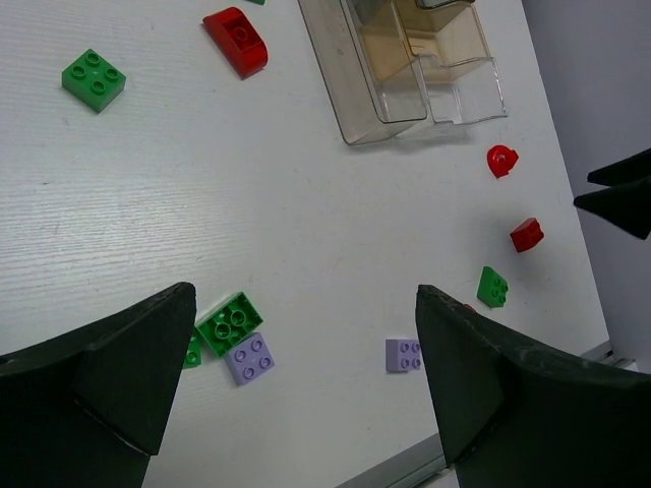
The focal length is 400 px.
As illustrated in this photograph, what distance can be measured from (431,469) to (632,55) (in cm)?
75.1

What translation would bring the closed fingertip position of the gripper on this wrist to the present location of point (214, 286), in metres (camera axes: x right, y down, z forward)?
(-0.083, 0.016, 0.191)

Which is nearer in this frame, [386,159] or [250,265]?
[250,265]

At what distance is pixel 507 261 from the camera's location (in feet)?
1.88

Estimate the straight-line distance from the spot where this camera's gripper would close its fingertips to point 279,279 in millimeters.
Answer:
227

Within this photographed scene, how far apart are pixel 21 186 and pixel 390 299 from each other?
347 millimetres

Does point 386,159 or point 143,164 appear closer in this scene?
point 143,164

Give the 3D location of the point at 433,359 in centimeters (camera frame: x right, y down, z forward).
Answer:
(3.6, 3.5, 12.5)

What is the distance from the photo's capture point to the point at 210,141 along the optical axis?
0.36 meters

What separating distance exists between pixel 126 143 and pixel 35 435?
0.987 feet

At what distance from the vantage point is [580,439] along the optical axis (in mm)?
58

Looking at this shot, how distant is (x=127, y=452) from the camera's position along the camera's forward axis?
99mm

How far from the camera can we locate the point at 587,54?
0.73 m

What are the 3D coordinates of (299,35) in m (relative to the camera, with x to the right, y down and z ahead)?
(-0.020, -0.236, 0.441)

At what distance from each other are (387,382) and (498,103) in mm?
392

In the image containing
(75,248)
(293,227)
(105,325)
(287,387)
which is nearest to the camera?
(105,325)

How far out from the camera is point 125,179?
318 mm

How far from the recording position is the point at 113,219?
30.8 cm

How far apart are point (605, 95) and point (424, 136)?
1.458 ft

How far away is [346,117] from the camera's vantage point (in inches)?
17.40

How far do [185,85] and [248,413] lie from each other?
0.29m

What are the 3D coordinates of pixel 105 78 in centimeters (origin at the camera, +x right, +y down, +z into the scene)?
(-16.3, -13.0, 30.4)

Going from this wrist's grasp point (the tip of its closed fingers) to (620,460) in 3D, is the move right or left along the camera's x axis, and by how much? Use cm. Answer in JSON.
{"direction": "right", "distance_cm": 4.6}

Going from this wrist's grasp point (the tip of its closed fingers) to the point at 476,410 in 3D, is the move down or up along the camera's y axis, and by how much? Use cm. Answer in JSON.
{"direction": "down", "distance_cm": 2.1}

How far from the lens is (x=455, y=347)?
10.5 centimetres

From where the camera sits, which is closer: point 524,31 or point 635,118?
point 635,118

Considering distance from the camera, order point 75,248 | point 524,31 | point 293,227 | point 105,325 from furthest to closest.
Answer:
point 524,31 → point 293,227 → point 75,248 → point 105,325
